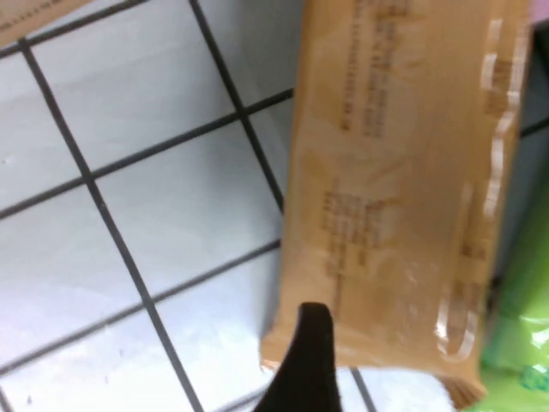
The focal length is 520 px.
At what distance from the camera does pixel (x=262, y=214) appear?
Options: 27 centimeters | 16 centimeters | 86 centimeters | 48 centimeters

16 centimeters

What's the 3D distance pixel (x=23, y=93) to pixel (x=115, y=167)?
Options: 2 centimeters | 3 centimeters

3 centimeters

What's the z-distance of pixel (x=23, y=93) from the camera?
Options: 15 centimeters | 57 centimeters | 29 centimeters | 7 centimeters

15 centimeters

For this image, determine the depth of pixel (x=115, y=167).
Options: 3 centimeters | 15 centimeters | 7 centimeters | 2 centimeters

15 centimeters

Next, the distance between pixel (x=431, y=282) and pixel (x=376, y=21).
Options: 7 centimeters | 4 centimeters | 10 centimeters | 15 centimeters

7 centimeters

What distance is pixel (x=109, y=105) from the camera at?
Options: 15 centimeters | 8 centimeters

15 centimeters

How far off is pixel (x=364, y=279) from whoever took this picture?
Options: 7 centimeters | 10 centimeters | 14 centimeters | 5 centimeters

14 centimeters

